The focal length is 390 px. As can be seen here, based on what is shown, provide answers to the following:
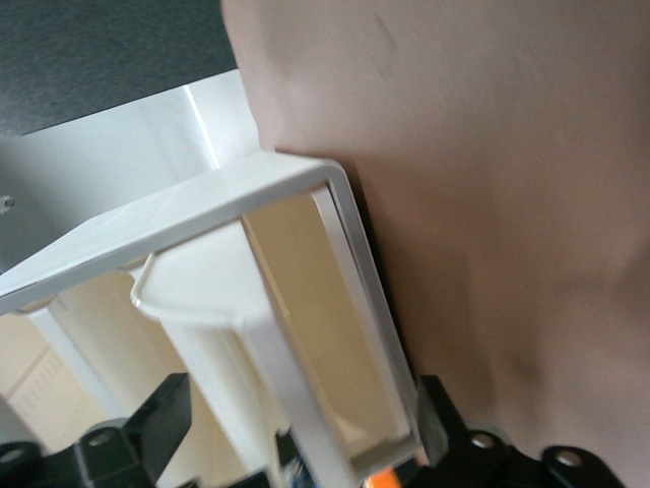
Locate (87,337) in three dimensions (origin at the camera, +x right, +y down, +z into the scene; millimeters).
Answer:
(-171, 63, 277)

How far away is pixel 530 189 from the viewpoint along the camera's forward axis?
125mm

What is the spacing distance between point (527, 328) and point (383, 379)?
0.686 ft

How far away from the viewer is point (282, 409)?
192 millimetres

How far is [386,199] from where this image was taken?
247 mm

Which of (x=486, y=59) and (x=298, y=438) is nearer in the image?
(x=486, y=59)

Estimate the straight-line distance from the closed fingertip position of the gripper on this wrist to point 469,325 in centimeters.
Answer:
9.5

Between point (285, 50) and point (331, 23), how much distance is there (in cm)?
12.4

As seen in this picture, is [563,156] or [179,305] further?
[179,305]

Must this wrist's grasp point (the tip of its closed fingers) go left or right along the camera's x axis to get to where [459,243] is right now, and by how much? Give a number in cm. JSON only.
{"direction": "right", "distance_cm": 7.1}

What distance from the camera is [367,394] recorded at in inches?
17.06

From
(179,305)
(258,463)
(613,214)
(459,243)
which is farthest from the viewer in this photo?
(258,463)

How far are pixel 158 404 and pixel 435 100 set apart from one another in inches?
5.87

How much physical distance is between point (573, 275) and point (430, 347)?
0.545 ft

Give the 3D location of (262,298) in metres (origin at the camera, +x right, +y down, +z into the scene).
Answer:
(-0.031, 0.023, 0.184)

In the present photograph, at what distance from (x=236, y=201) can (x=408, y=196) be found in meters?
0.113

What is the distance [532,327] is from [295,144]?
1.140ft

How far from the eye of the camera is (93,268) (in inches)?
9.82

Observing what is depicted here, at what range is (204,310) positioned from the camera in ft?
0.631

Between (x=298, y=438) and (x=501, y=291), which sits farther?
(x=298, y=438)

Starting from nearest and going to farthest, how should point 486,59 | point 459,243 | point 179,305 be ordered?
point 486,59, point 459,243, point 179,305

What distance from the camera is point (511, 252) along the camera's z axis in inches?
5.78

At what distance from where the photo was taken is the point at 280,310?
19.2 centimetres

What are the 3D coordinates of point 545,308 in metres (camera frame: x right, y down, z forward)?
(0.078, 0.021, 0.140)

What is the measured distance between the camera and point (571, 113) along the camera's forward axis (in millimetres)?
100

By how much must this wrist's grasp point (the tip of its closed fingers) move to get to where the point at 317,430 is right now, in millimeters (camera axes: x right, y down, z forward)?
(5, 30, 35)

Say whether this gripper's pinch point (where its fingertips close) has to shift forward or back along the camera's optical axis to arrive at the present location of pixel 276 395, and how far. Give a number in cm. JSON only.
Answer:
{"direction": "forward", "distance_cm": 2.4}
